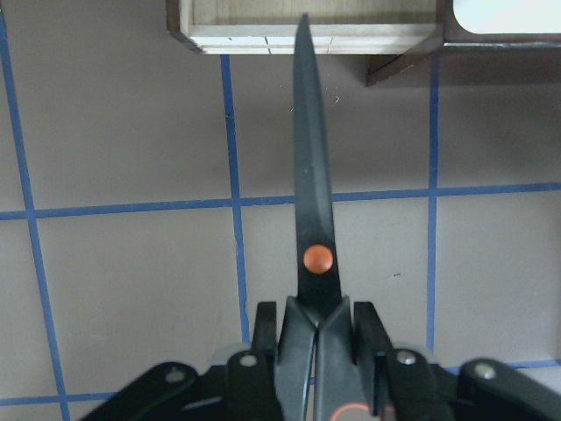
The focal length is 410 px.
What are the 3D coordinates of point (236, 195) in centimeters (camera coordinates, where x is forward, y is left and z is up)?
(48.0, 5.7, 1.7)

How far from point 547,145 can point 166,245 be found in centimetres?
47.6

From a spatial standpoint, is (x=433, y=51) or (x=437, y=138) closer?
(x=433, y=51)

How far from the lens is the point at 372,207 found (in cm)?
49.1

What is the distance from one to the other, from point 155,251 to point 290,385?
0.376 meters

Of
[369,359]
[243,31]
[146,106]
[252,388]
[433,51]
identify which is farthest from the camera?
[146,106]

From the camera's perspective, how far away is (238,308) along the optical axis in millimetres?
500

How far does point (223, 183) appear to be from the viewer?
47.7 centimetres

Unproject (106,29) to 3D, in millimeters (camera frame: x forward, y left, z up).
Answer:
(446, 196, 199)

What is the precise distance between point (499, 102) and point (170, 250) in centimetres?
42.9

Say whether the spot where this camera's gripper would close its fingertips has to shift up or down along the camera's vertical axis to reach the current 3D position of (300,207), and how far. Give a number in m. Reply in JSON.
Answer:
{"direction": "up", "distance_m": 0.059}

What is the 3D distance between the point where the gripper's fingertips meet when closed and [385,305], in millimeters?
373

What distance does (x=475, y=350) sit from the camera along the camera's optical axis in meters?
0.526

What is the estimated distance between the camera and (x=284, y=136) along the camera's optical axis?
0.473m

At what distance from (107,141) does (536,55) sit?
422 millimetres

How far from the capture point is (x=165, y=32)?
450mm

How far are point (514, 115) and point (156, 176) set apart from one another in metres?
0.430

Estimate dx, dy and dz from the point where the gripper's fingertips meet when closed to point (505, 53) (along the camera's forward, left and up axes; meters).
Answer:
(0.115, -0.139, 0.164)

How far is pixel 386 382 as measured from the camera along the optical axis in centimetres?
10.9

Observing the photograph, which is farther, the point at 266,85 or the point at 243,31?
the point at 266,85

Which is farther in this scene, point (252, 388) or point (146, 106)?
point (146, 106)

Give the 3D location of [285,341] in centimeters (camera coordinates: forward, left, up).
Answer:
(14.3, 0.0, -4.7)

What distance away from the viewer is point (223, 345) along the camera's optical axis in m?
0.506

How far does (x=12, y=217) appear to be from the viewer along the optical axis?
47.1 centimetres

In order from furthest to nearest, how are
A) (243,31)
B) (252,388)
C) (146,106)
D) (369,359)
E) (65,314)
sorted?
(65,314), (146,106), (243,31), (369,359), (252,388)

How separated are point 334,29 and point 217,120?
21.1cm

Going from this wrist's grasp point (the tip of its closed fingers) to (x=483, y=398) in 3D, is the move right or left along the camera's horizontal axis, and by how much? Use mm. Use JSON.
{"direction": "right", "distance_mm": 38}
